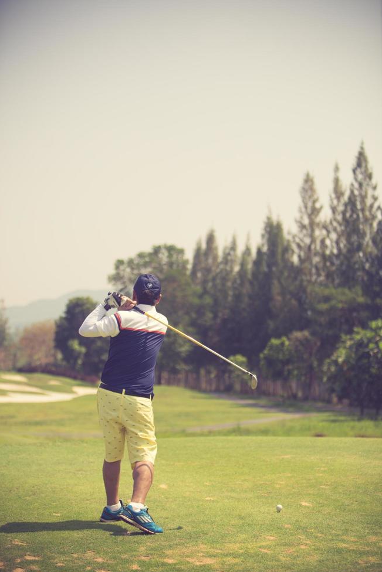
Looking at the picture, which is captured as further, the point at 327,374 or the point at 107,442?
the point at 327,374

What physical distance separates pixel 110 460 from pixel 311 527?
2122 mm

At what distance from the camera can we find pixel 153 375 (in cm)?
683

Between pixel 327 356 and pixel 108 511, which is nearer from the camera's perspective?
pixel 108 511

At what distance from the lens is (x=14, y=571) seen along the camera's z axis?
15.8 feet

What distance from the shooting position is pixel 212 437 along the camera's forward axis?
1439cm

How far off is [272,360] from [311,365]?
4.54m

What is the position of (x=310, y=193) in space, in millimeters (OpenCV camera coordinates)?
(13042, -10065, 69629)

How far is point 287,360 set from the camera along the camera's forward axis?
61926 millimetres

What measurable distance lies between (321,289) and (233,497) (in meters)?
53.9

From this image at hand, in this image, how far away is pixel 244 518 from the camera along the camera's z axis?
6431 mm

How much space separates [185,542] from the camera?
18.4ft

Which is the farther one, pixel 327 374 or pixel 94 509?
pixel 327 374

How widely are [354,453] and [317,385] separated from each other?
59401 millimetres

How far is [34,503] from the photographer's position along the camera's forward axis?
7.10 m

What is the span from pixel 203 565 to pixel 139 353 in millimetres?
2361

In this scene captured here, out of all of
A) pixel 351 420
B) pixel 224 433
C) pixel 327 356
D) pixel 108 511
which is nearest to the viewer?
pixel 108 511

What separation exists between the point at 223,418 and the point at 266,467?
27649 millimetres

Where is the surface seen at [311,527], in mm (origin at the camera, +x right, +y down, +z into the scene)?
(1145, 2293, 6052)

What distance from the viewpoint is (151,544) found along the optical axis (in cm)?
557

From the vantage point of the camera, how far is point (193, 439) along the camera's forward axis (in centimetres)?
1348

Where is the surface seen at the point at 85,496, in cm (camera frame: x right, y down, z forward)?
(-125, 250, 758)

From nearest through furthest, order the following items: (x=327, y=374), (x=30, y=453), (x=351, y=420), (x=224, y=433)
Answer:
(x=30, y=453) → (x=224, y=433) → (x=351, y=420) → (x=327, y=374)
